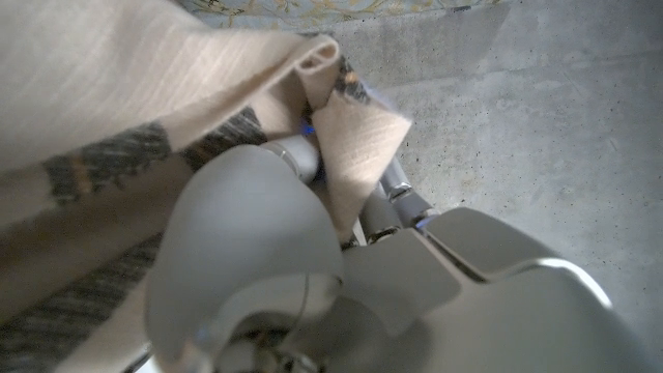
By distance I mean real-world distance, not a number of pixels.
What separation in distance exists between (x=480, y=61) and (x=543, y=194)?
0.433m

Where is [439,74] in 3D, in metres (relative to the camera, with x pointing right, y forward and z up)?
(0.352, 0.719, 0.339)

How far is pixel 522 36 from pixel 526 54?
0.163 ft

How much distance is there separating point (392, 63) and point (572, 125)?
1.897 ft

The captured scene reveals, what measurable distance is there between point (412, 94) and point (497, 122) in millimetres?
276

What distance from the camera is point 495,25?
697mm

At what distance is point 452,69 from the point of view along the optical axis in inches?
28.19

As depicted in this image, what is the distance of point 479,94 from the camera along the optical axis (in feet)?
2.353

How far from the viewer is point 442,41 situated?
71.0 centimetres

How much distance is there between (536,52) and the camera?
2.286ft

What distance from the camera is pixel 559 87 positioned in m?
0.700

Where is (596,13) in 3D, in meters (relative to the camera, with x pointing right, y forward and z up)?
(0.790, 0.677, 0.481)

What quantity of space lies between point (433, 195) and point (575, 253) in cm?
48.1

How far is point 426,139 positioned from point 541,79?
0.373 metres

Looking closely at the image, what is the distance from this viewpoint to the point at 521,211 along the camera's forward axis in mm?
740

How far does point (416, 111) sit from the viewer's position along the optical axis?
2.402 ft

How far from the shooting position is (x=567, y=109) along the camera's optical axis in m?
0.704

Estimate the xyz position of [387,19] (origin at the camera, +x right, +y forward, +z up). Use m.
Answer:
(0.190, 0.714, 0.493)
